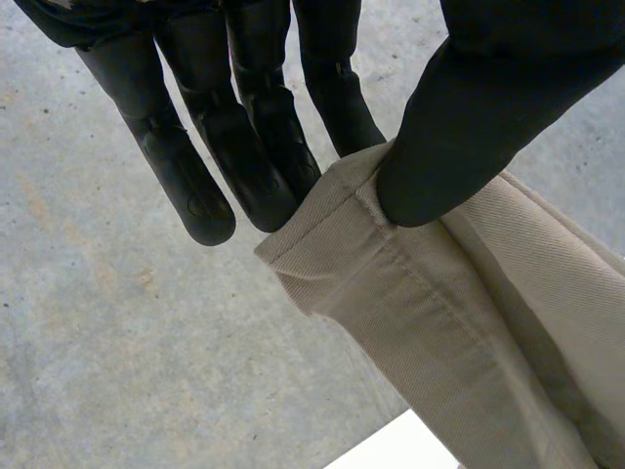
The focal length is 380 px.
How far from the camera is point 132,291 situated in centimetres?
61.8

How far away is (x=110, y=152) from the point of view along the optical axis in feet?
2.13

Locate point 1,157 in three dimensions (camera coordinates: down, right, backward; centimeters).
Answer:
(-13.0, -50.7, -61.8)

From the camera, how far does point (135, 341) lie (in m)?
0.61

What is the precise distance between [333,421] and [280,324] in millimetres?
183

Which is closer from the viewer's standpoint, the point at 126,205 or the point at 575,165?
the point at 126,205

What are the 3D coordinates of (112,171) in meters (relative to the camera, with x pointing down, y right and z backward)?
(-0.113, -0.340, -0.646)

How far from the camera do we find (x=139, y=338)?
0.61 meters

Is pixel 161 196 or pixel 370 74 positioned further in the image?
pixel 370 74

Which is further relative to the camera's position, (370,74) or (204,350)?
(370,74)

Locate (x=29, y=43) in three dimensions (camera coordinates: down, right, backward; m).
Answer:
(-0.336, -0.491, -0.658)

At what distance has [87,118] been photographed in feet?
2.14

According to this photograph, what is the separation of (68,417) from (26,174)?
0.39 m

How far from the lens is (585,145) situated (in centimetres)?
83.2

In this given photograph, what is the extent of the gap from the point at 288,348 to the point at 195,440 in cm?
20.0

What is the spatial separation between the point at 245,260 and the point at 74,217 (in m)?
0.29

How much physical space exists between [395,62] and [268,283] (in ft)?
1.71

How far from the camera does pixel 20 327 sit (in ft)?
1.90

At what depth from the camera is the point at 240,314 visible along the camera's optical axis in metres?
0.64

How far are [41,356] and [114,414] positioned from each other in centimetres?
14.3

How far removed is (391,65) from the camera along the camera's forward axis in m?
0.78
